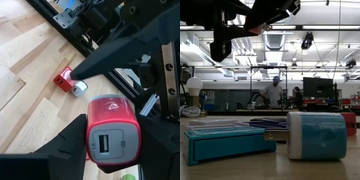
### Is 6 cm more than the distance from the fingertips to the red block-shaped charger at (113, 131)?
yes

